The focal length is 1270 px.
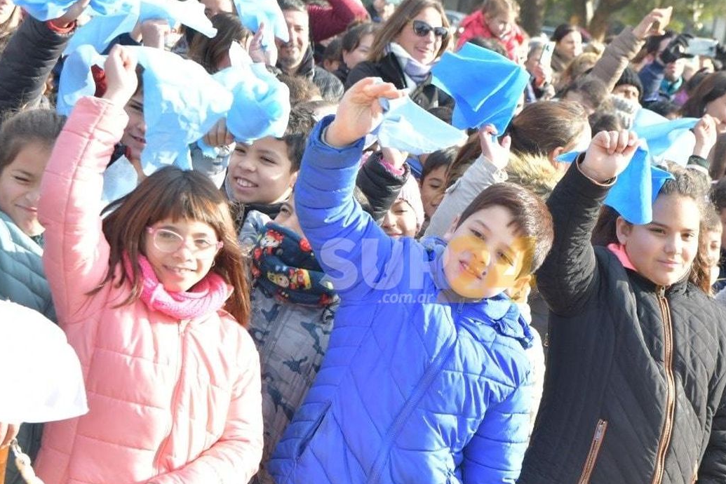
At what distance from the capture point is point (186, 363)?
9.33ft

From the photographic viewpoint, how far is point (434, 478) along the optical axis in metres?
3.00

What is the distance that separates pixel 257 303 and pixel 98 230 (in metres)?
0.59

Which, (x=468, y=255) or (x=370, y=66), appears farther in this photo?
(x=370, y=66)

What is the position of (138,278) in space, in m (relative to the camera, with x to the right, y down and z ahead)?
(-0.50, 0.08, 2.84)

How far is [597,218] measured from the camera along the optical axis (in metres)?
3.22

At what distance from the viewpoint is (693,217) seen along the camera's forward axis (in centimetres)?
342

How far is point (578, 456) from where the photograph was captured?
11.1 ft

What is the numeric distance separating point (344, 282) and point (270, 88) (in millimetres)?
629

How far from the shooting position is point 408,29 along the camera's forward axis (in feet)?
18.1

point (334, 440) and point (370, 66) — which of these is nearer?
point (334, 440)

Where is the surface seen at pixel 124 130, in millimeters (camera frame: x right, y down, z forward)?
(-671, -315, 3621)

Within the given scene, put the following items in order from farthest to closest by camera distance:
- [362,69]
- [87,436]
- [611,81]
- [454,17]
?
[454,17]
[611,81]
[362,69]
[87,436]

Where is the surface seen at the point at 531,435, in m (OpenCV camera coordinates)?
(0.47, 0.54, 3.53)

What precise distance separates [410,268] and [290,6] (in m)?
2.97

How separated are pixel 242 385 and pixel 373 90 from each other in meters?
0.75

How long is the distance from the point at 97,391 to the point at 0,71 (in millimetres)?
1646

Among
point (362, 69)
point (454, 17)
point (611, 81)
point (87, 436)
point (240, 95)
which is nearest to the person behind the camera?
point (87, 436)

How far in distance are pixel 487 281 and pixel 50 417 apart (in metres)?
1.06

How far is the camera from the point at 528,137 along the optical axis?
4232 millimetres

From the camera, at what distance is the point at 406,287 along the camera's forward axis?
3073 millimetres

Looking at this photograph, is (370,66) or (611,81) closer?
(370,66)

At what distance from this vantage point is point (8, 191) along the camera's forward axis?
307cm
